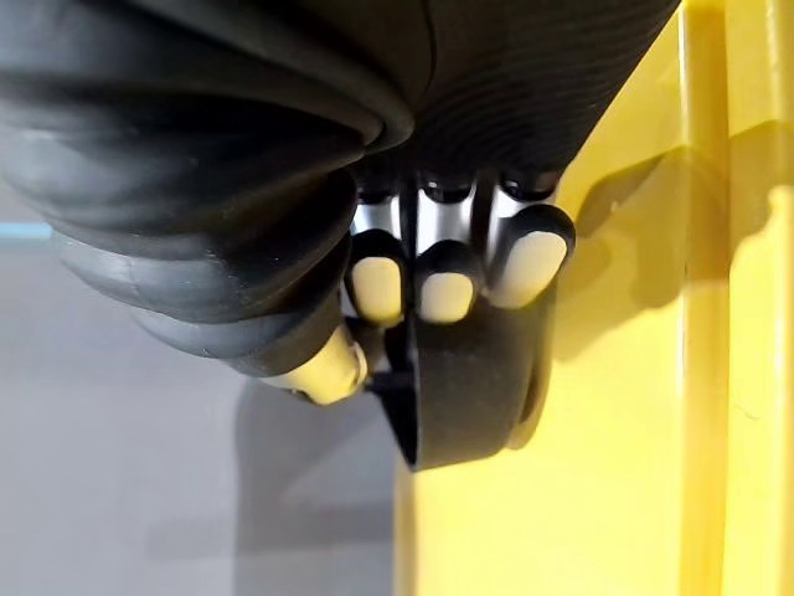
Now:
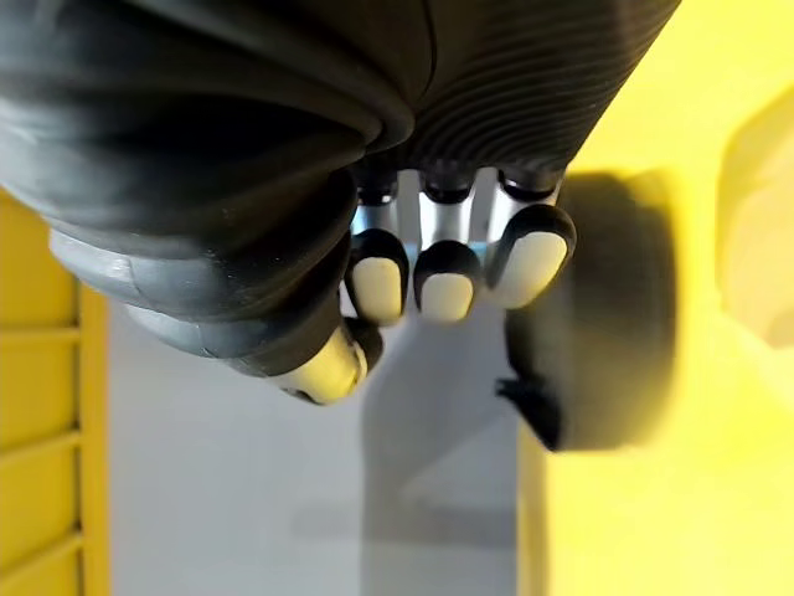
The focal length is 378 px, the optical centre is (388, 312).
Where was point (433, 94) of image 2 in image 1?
on the gripper
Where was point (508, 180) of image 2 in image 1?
on the gripper
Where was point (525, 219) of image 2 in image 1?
on the gripper
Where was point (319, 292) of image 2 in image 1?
on the gripper
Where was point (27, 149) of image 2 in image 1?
on the gripper
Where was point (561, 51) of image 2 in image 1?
on the gripper
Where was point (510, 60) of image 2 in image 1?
on the gripper
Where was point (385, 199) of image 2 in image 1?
on the gripper
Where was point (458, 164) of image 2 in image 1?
on the gripper
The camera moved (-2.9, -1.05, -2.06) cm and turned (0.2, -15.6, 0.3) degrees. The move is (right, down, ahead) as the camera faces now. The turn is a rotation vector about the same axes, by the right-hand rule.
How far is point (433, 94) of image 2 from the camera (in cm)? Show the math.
Match in image 1: it moves with the camera, so can't triangulate
Depth by eye ≈ 6.8 cm
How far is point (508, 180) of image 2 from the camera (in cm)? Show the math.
Match in image 1: it moves with the camera, so can't triangulate
Depth by eye ≈ 10.2 cm
